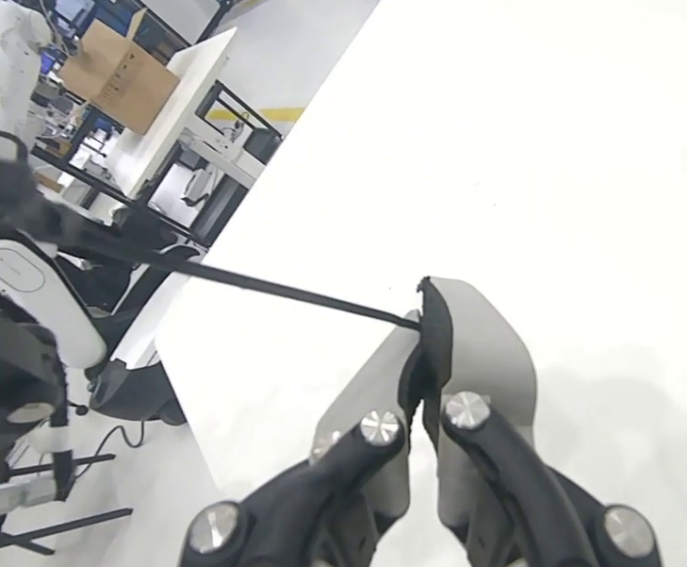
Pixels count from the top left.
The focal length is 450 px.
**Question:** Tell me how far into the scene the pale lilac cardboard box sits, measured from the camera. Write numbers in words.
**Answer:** can't see any pale lilac cardboard box

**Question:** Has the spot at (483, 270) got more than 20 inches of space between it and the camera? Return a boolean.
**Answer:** false

